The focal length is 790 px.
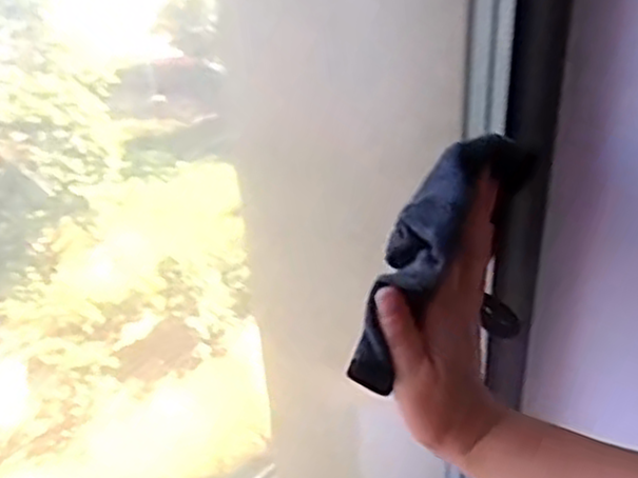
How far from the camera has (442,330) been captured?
0.424 metres

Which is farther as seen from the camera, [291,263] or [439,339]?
[291,263]

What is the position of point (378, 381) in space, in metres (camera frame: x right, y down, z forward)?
(0.032, 0.078, 0.425)

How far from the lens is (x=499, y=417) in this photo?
17.65 inches

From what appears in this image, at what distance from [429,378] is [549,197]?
18.6cm

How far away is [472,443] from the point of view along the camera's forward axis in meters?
0.442

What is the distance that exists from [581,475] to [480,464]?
0.058 m

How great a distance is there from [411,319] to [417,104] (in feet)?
0.720

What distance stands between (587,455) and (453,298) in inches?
4.92

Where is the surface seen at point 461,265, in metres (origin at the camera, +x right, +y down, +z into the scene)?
(0.079, 0.015, 0.437)

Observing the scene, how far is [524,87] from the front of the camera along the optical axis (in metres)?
0.505

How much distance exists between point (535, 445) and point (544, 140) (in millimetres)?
199

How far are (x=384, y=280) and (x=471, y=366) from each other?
0.080m

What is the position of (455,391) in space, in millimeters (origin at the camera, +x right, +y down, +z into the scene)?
(76, 85, 434)

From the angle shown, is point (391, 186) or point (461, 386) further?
point (391, 186)

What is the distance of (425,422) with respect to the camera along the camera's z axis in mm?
435

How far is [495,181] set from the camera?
0.479 m

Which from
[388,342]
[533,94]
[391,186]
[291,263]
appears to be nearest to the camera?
[388,342]

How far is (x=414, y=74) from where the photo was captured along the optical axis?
57.5cm

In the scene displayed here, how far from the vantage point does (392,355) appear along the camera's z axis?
0.420 metres

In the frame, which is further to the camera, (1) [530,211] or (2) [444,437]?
(1) [530,211]

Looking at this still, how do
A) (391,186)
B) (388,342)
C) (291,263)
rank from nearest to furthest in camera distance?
(388,342) < (391,186) < (291,263)

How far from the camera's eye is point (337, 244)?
743 mm
